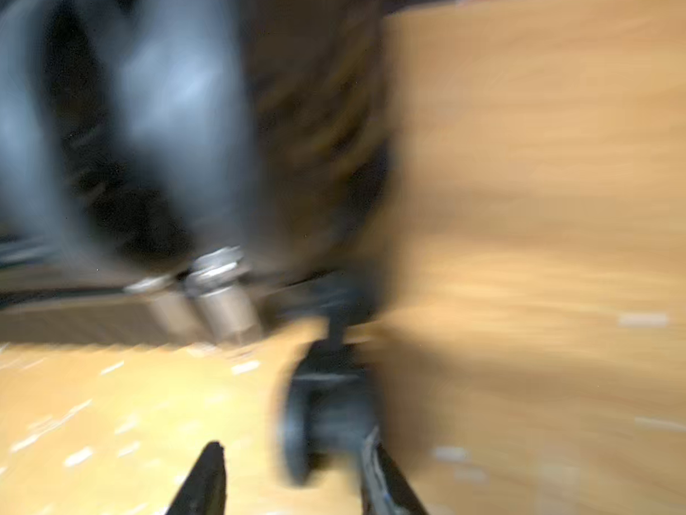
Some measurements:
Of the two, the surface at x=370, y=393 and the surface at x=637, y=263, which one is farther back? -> The surface at x=637, y=263.
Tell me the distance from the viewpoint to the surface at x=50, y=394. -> About 23.3 cm.
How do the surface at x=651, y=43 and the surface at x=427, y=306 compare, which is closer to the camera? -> The surface at x=427, y=306.
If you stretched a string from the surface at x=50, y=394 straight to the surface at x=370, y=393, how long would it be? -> About 23.0 cm.
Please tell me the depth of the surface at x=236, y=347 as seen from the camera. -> About 23.0 cm.
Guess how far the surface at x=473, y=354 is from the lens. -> About 21.3 cm.
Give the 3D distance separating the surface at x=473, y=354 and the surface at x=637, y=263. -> About 9.7 cm.
